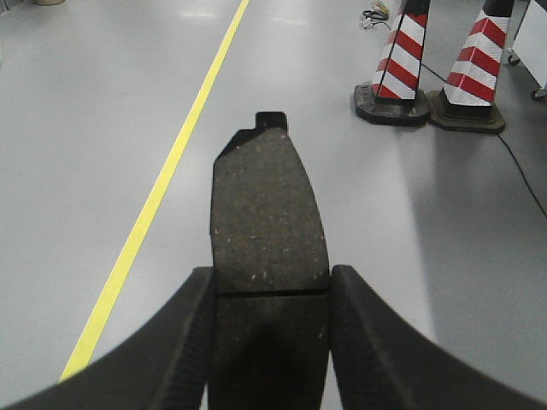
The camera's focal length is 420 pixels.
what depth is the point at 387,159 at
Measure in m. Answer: 1.89 metres
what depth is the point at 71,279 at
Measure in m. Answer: 1.35 metres
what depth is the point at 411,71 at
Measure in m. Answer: 2.02 metres
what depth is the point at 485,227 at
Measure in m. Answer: 1.59 metres
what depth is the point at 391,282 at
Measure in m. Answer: 1.38 metres
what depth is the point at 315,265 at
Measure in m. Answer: 0.13 metres
